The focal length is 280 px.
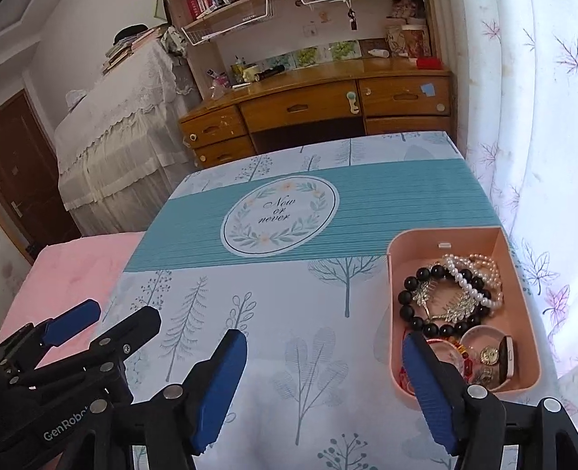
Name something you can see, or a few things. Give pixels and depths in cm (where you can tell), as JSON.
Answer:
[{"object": "black bead bracelet", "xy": [407, 298]}, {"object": "pink tray", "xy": [520, 309], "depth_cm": 17.7}]

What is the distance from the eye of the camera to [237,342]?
0.107m

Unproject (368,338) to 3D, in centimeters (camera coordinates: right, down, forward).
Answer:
(7.7, 10.1, 25.1)

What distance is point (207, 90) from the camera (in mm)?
1331

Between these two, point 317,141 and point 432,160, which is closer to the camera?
point 432,160

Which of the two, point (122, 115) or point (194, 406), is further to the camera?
point (122, 115)

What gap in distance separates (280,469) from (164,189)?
146.0 cm

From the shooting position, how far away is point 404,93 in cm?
85.6

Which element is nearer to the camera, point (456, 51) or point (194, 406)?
point (194, 406)

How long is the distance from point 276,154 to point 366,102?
0.528 m

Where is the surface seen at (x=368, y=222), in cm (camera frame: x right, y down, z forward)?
(10.9, -1.8, 37.3)

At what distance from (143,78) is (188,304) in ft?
4.590

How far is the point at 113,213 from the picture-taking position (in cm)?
162.9

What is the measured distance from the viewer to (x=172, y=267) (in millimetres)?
444

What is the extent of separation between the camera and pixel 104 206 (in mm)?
1605

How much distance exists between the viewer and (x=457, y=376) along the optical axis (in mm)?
70

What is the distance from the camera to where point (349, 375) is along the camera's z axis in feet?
0.752

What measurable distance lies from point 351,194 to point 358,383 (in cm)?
29.4
